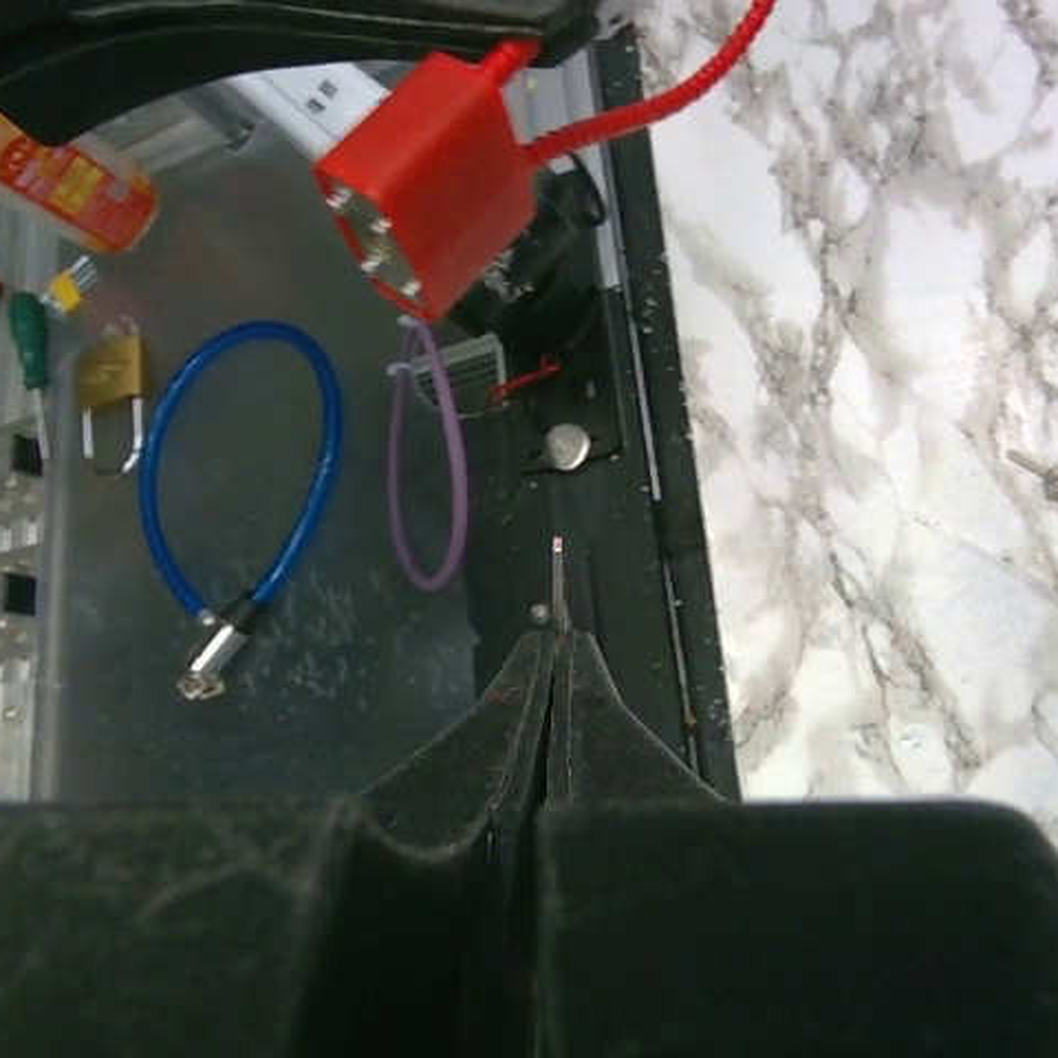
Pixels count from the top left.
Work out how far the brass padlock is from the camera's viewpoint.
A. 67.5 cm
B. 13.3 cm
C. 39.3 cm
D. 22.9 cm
A. 67.5 cm
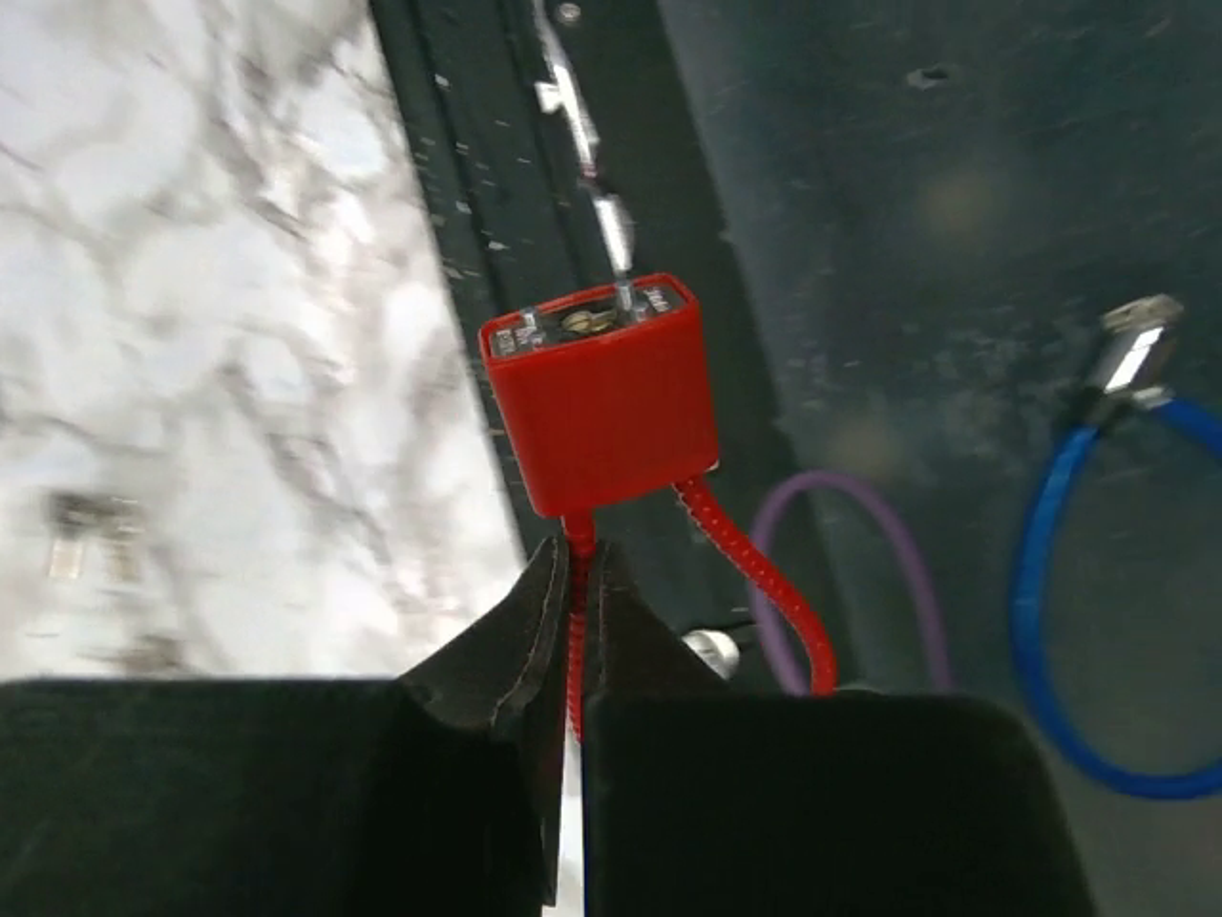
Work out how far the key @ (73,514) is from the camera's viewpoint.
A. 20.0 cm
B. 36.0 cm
B. 36.0 cm
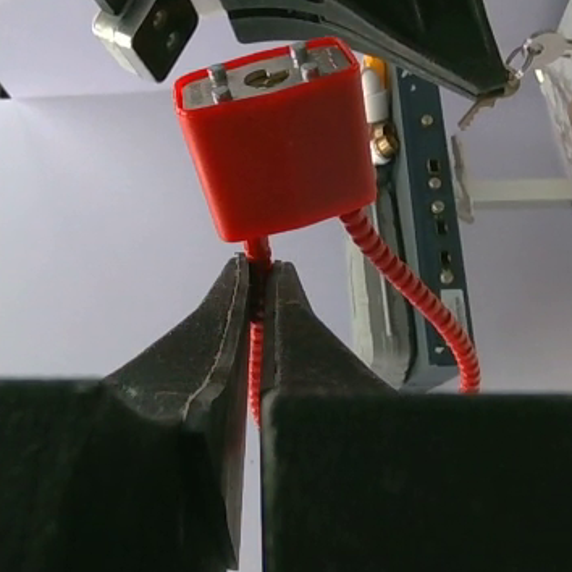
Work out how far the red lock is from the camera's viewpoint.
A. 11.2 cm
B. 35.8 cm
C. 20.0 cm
A. 11.2 cm
